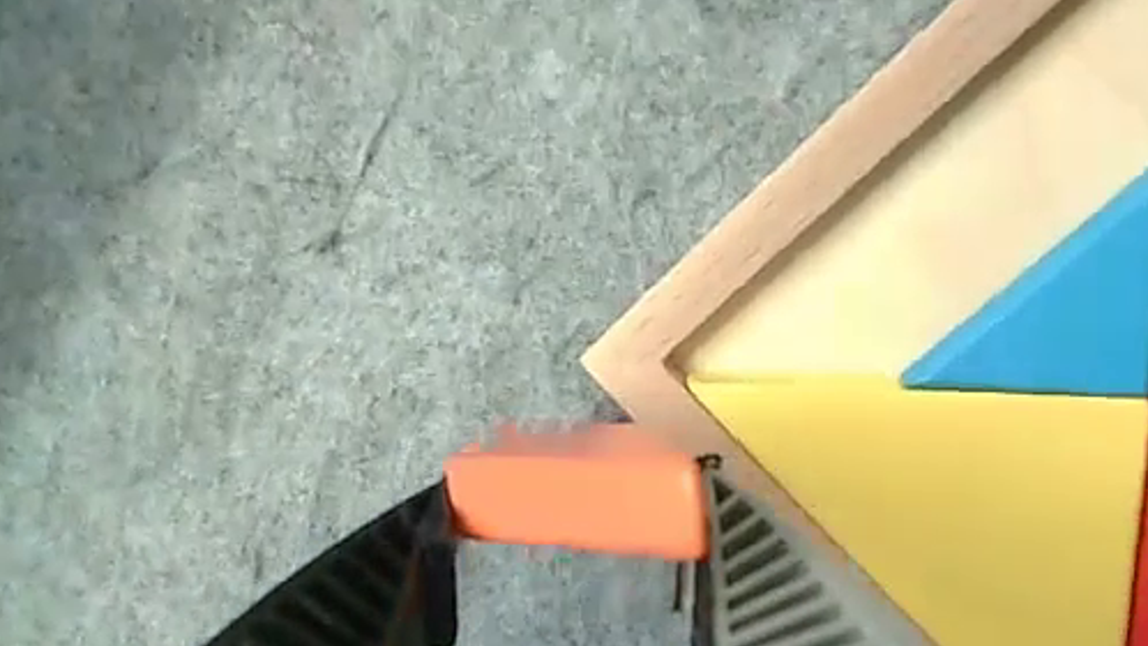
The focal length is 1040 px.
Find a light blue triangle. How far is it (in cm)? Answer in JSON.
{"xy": [1073, 326], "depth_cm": 15.5}
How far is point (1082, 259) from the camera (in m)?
0.153
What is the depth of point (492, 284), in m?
0.185
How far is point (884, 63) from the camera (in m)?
0.162
